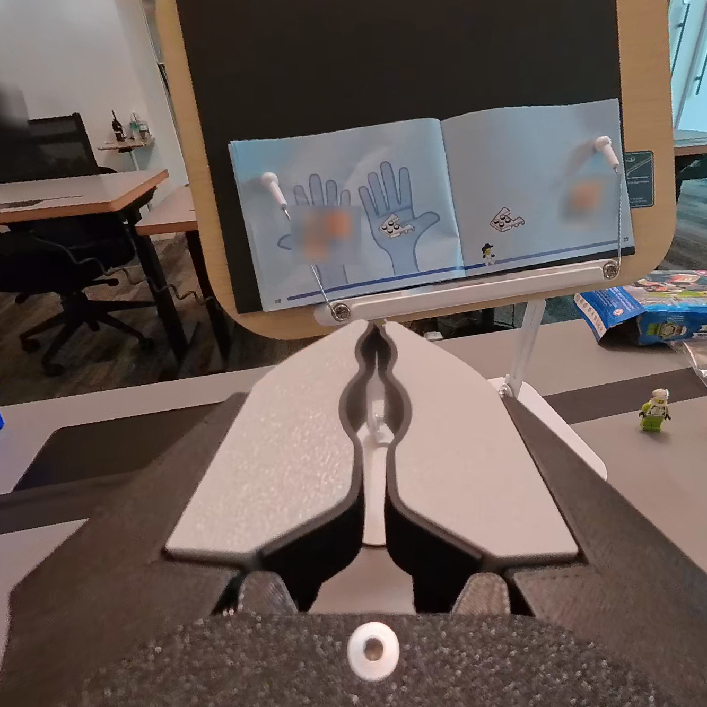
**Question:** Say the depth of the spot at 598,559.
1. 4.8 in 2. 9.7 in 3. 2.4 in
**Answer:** 3

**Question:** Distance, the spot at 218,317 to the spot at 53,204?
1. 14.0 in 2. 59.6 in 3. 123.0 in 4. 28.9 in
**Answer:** 4

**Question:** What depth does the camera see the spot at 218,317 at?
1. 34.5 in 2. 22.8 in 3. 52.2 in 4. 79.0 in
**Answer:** 4

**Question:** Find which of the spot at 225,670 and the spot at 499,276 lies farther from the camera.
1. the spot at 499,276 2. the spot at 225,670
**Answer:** 1

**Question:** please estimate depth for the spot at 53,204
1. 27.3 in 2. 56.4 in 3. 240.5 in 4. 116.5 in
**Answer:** 2

